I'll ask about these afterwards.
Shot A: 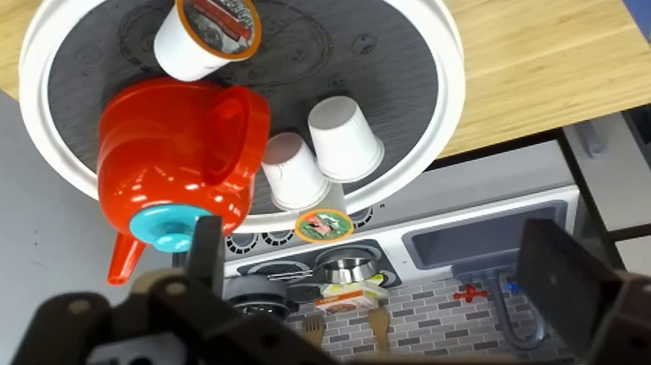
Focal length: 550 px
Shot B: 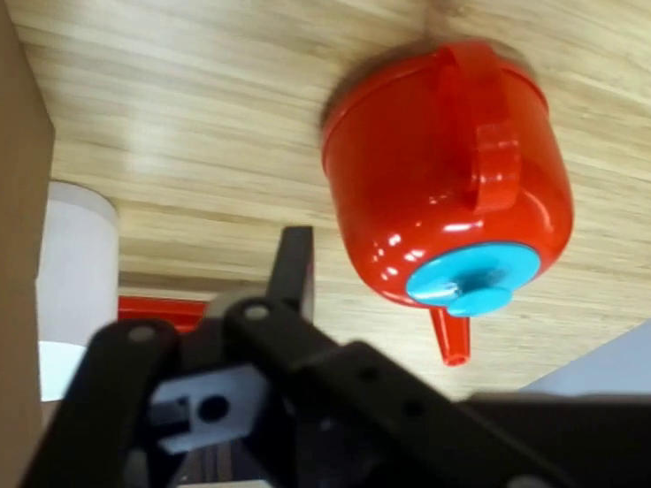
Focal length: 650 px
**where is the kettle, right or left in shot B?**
right

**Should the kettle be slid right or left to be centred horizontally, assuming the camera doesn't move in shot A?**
right

